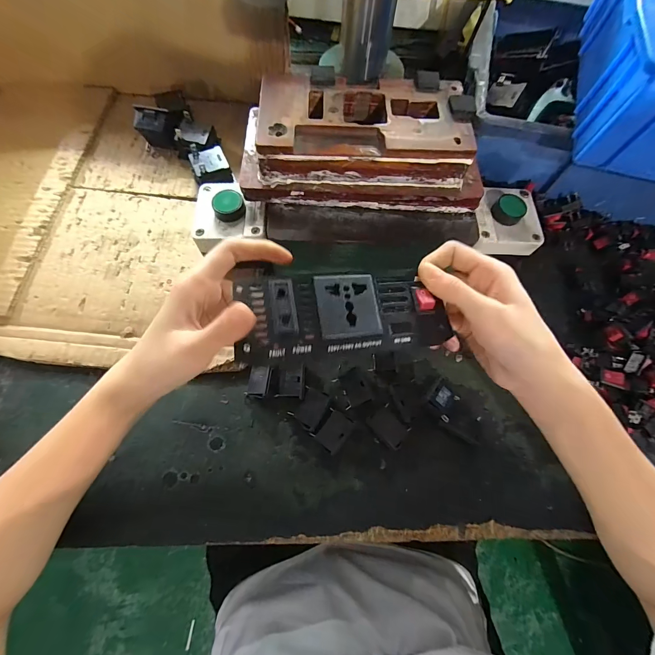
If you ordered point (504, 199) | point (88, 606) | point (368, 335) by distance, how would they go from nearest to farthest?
point (368, 335) < point (504, 199) < point (88, 606)

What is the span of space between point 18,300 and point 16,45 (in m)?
0.376

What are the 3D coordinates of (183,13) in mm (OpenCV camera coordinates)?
(-154, -336, 346)

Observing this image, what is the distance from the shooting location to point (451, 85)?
286mm

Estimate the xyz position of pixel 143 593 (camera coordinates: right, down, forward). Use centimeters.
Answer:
(-45.9, 66.3, 80.6)

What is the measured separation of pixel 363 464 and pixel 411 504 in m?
0.050

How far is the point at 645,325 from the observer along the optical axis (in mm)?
308

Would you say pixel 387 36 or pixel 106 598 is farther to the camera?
pixel 106 598

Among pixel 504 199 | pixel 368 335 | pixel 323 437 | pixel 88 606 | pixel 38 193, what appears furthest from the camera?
pixel 88 606

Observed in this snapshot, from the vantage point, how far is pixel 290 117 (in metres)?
0.265

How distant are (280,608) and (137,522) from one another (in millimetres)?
197

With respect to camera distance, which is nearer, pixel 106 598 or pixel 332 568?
pixel 332 568

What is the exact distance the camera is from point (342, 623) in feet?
1.049

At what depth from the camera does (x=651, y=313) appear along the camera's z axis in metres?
0.313

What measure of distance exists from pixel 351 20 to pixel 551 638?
131.1 cm

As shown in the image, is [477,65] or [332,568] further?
[332,568]

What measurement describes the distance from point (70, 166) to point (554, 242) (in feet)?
1.844

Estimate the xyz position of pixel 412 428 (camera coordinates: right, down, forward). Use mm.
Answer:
(76, 90, 287)

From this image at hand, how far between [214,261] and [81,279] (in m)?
0.213

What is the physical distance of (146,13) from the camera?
352 millimetres

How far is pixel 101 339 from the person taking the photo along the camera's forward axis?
0.310 metres

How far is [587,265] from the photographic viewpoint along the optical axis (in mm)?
357

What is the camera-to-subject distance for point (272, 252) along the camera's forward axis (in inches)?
8.60
